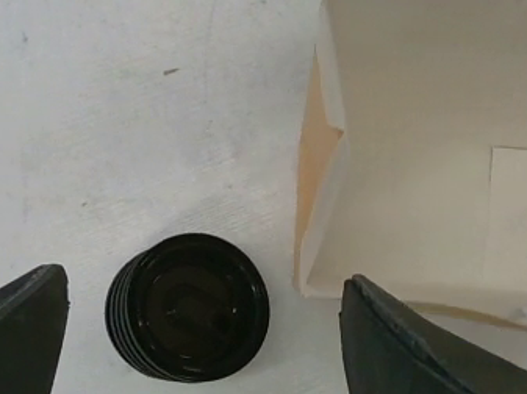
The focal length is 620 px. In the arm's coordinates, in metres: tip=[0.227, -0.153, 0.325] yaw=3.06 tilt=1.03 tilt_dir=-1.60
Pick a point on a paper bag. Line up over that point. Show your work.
Paper bag: pixel (512, 150)
Going straight down, the gripper lands at: (247, 295)
Offset right in the image ≈ 0.193 m
Offset up in the image ≈ 0.109 m
Image right, in the arm's axes = (cos(yaw), sin(yaw)) = (cos(3.06), sin(3.06)) = (-0.997, 0.082)
Image up, in the arm's axes = (-sin(yaw), cos(yaw)) = (-0.082, -0.997)
Move = offset right × image right + offset up × image up = 0.193 × (-0.997, 0.082) + 0.109 × (-0.082, -0.997) = (-0.201, -0.093) m
New position = tip + move = (0.227, -0.153) + (-0.201, -0.093) = (0.026, -0.246) m
Length of the move = √((-0.201)² + (-0.093)²) = 0.221 m
Lined up to begin with (within 0.02 m)? 0.221 ≥ 0.02, so no
